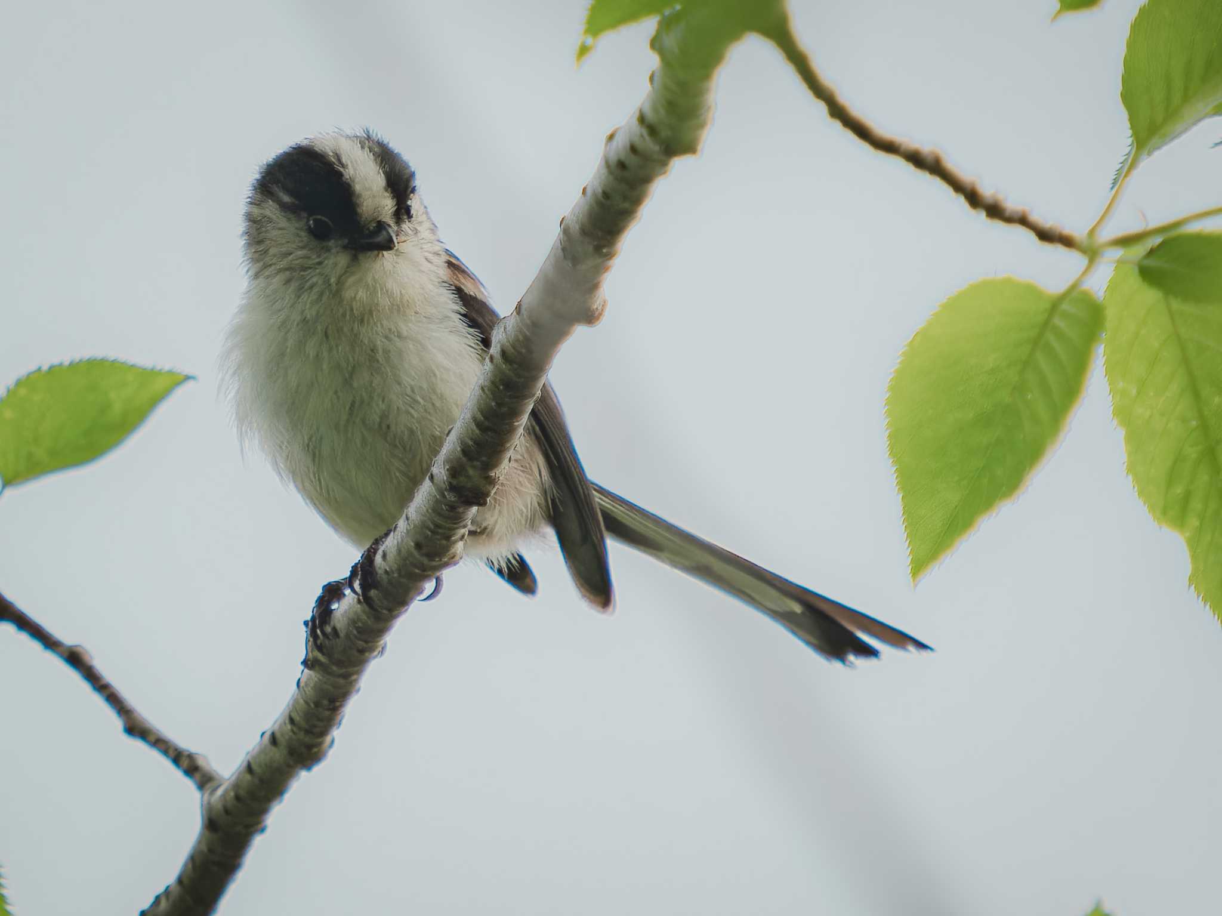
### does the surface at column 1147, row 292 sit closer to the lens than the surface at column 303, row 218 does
yes

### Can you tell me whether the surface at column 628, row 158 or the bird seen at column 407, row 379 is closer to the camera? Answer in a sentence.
Of the two, the surface at column 628, row 158 and the bird seen at column 407, row 379, the one nearest the camera is the surface at column 628, row 158.

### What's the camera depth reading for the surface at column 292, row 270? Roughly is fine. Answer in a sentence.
In camera coordinates, the surface at column 292, row 270 has a depth of 220 mm.

